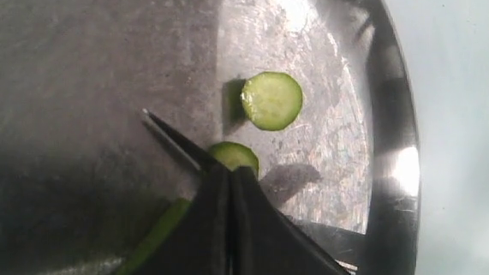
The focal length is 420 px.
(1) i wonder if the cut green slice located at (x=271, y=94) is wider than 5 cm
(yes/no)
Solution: no
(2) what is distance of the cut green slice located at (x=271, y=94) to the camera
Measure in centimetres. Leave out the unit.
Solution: 16
